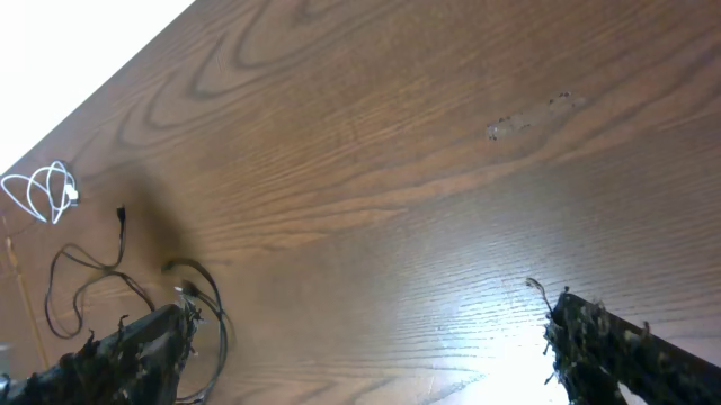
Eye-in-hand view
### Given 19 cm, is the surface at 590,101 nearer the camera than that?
nope

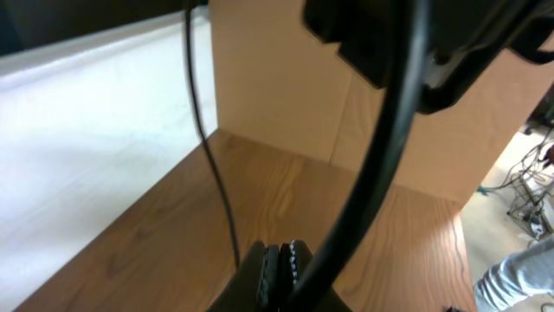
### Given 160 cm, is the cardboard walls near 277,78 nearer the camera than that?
yep

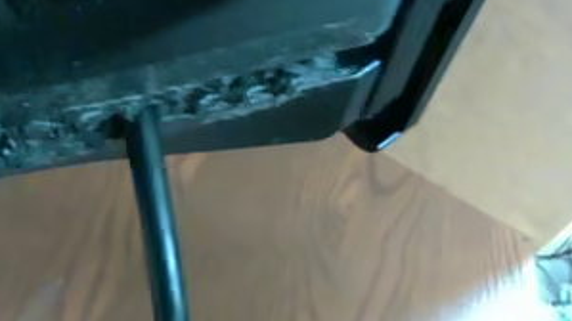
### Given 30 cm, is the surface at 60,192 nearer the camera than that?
nope

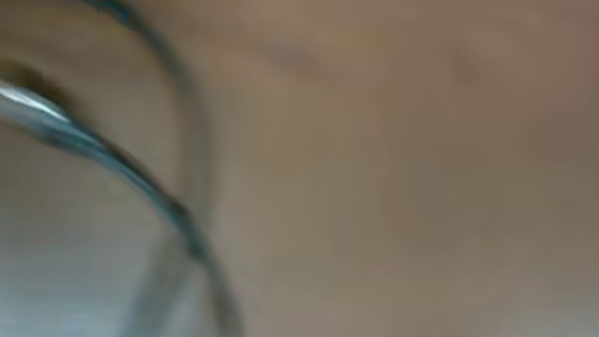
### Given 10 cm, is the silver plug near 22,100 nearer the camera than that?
nope

